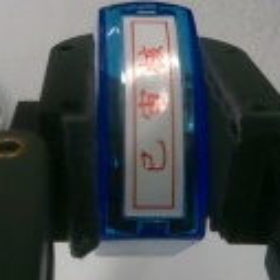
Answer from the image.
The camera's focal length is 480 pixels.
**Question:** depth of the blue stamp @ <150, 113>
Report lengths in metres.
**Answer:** roughly 0.096 metres

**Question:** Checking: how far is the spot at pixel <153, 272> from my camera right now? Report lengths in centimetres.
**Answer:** roughly 20.9 centimetres

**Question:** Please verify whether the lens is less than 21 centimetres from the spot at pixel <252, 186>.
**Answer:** yes

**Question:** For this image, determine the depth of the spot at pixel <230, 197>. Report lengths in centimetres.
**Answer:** roughly 9.1 centimetres

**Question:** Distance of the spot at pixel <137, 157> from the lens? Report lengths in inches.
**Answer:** roughly 3.8 inches

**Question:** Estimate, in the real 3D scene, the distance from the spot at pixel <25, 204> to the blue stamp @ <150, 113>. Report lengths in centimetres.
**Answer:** roughly 3.9 centimetres

